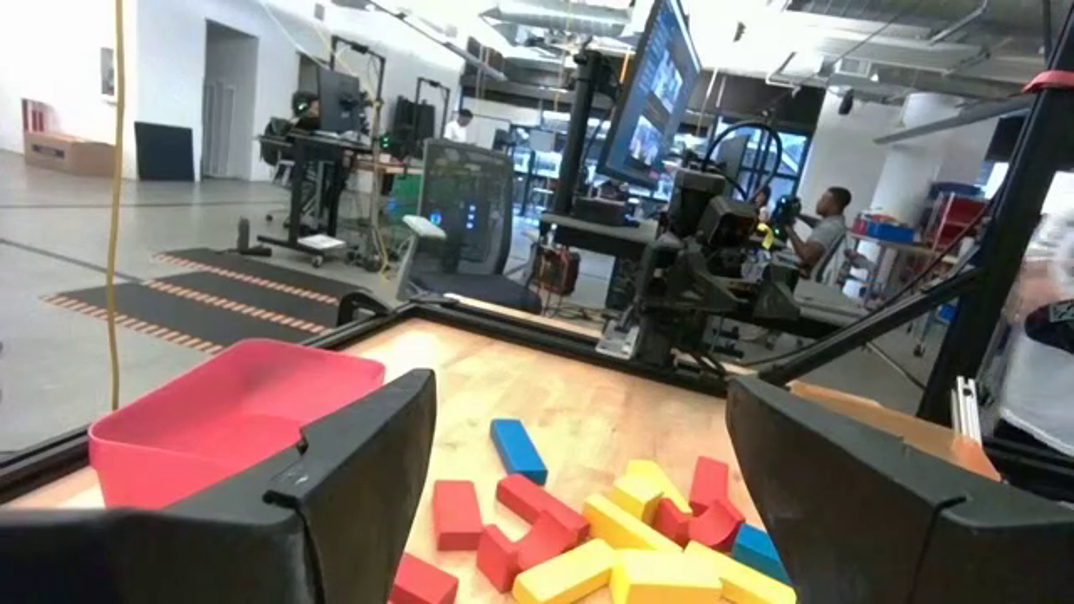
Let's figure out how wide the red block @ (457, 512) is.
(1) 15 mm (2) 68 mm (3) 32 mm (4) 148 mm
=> 3
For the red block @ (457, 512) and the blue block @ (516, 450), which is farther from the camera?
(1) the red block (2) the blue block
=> 2
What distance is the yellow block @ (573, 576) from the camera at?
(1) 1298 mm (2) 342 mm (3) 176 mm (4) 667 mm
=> 2
